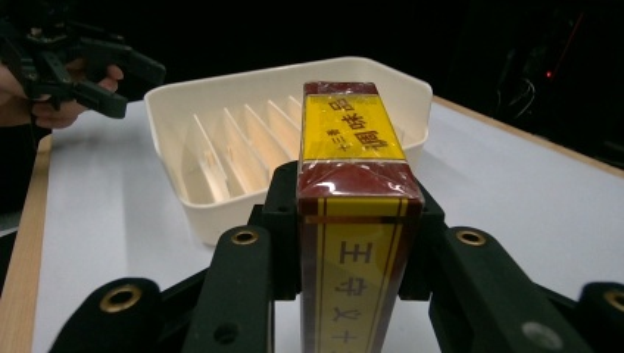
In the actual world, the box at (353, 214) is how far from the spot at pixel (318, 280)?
The actual distance between the box at (353, 214) and the spot at pixel (318, 280) is close to 2.3 cm.

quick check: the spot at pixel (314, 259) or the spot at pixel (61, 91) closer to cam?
Comparing how far the spot at pixel (314, 259) and the spot at pixel (61, 91) are from the camera, the nearer is the spot at pixel (314, 259).

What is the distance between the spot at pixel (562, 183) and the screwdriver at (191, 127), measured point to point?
This image doesn't seem to have a screwdriver in it.

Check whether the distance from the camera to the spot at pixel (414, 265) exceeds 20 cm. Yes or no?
No

